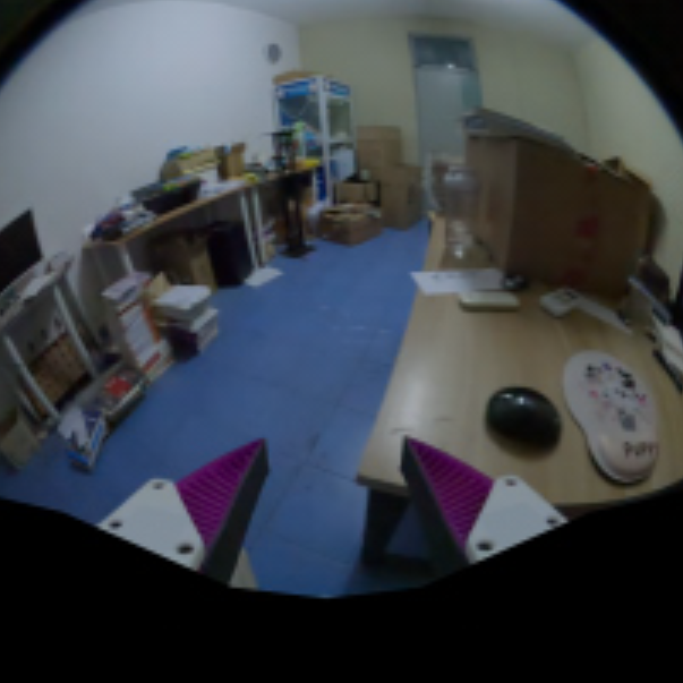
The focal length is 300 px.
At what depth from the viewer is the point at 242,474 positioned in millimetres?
112

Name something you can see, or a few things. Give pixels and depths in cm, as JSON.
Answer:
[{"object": "wooden desk", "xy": [457, 358], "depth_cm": 39.0}, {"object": "black mouse", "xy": [524, 416], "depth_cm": 26.7}]

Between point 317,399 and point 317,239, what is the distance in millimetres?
2116

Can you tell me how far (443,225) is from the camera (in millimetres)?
879

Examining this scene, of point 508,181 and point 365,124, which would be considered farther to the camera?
point 365,124

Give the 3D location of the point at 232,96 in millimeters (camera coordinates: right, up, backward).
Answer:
(-1089, 2516, -2105)

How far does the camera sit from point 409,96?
9.250ft

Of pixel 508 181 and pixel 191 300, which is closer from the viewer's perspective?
pixel 508 181

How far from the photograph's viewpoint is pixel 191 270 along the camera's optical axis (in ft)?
6.17

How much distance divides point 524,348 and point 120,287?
1.59m

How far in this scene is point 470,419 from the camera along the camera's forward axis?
307mm

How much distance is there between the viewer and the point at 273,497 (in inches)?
35.78

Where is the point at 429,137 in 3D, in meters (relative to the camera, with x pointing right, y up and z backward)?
(1.196, 2.633, -3.080)

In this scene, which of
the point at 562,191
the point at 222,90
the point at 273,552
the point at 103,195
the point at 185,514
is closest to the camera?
the point at 185,514

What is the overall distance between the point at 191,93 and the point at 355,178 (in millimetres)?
2144

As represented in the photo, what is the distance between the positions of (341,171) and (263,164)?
120.8cm

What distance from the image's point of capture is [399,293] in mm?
1997

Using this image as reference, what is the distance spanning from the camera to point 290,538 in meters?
0.78
